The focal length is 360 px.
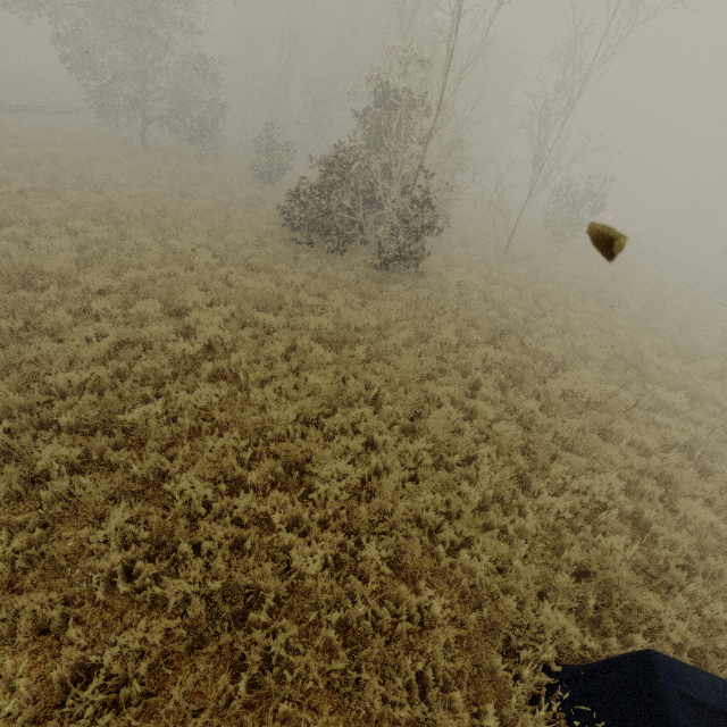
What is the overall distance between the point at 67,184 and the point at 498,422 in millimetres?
18179

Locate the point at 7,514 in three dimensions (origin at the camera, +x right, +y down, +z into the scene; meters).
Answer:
(-4.44, 1.87, 4.53)

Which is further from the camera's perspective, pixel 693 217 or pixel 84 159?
pixel 693 217

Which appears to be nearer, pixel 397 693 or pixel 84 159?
pixel 397 693

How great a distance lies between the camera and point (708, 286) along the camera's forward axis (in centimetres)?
2405

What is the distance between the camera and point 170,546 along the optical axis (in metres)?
4.38

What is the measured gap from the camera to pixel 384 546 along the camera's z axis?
4.93 m

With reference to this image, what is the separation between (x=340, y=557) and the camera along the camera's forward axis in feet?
15.6

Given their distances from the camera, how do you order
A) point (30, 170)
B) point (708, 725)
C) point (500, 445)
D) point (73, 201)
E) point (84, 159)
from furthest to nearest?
point (84, 159) → point (30, 170) → point (73, 201) → point (500, 445) → point (708, 725)

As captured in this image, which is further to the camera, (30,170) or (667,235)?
(667,235)

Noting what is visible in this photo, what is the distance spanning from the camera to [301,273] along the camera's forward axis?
12.2m

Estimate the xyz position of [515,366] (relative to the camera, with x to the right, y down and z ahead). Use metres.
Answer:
(3.91, 0.07, 9.38)

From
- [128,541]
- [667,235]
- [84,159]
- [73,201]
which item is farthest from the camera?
[667,235]

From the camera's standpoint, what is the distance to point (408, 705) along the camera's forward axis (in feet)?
11.4

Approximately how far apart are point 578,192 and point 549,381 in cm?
2138

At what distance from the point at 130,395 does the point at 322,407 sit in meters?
3.14

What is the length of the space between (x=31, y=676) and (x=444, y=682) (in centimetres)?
401

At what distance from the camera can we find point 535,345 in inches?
433

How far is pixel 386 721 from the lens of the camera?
3.64m

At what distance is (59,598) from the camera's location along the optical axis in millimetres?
3600

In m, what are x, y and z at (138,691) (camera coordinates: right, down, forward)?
(-1.98, 2.88, 3.19)

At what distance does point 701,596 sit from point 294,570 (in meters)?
5.79

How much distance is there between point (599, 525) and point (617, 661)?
3020 mm
